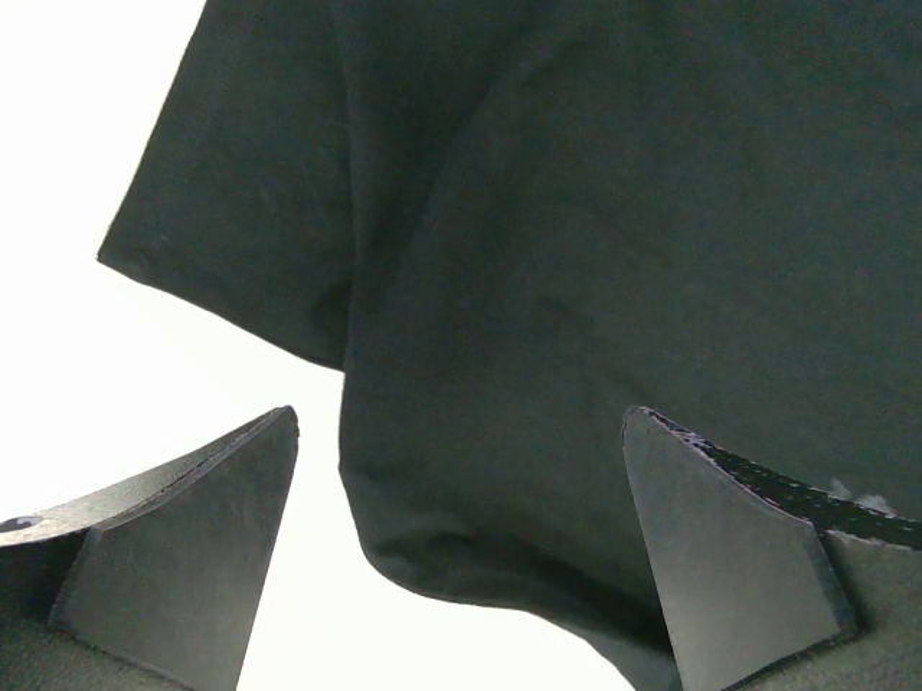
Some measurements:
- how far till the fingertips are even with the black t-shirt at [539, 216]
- Around 4.0 inches
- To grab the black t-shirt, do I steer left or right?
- Right
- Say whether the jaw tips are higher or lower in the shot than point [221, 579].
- Higher
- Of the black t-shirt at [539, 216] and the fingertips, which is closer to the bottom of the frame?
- The fingertips
